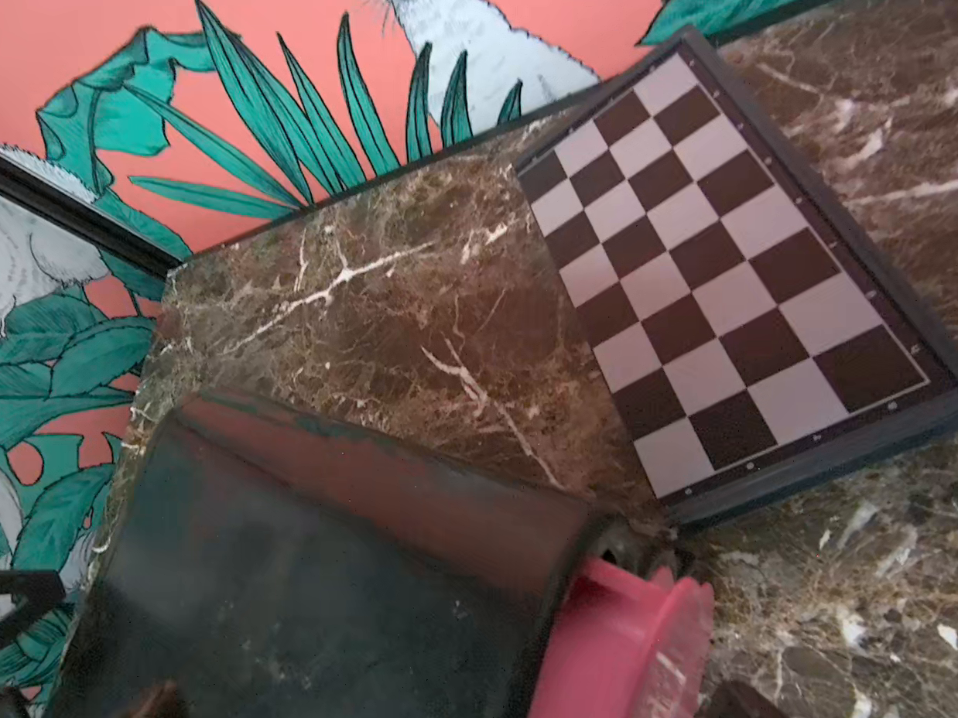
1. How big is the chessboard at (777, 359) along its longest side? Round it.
0.24 m.
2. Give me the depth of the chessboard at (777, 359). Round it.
0.23 m.
